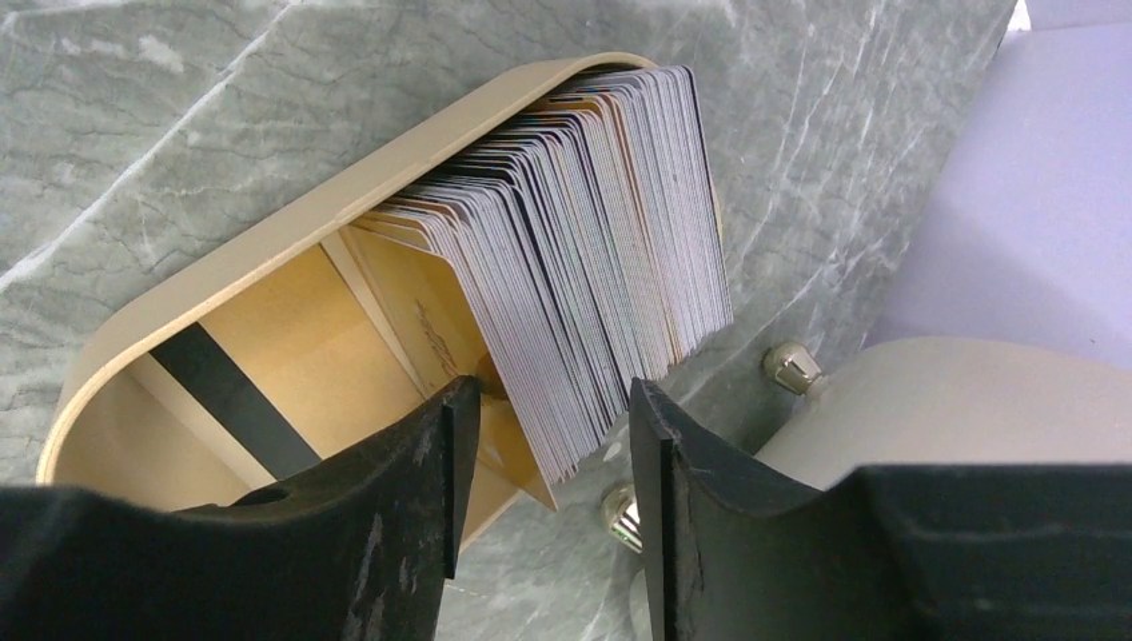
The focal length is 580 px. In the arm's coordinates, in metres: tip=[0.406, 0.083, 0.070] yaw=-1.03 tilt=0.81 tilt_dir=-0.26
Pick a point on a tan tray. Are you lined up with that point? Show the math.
Tan tray: pixel (293, 294)
Spot straight below the gripper: (550, 387)
Offset right in the image ≈ -0.047 m
Offset up in the image ≈ 0.019 m
Image right, in the arm's axes = (cos(yaw), sin(yaw)) = (cos(-1.03), sin(-1.03)) = (0.515, -0.857)
Image up, in the arm's axes = (-sin(yaw), cos(yaw)) = (0.857, 0.515)
Move = offset right · image right + offset up · image up = -0.047 · (0.515, -0.857) + 0.019 · (0.857, 0.515) = (-0.008, 0.050) m
New position = tip + move = (0.406, 0.083) + (-0.008, 0.050) = (0.398, 0.133) m
Length of the move = √((-0.008)² + 0.050²) = 0.051 m
Lined up (within 0.02 m)? 0.051 ≥ 0.02, so no
